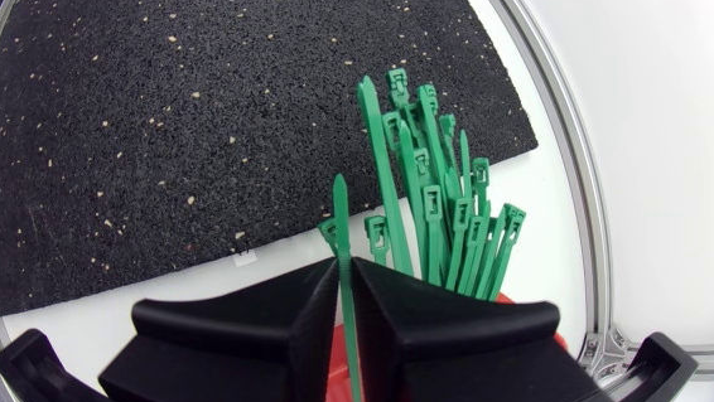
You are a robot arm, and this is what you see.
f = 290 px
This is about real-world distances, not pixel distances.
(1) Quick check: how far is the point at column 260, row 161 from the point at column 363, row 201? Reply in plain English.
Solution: I'd say 0.073 m.
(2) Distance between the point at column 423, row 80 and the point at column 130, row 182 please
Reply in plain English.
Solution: Straight line: 0.238 m.
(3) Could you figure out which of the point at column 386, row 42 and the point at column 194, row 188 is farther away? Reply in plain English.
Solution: That would be the point at column 386, row 42.
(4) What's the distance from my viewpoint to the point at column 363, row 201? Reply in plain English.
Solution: Maybe 0.195 m.
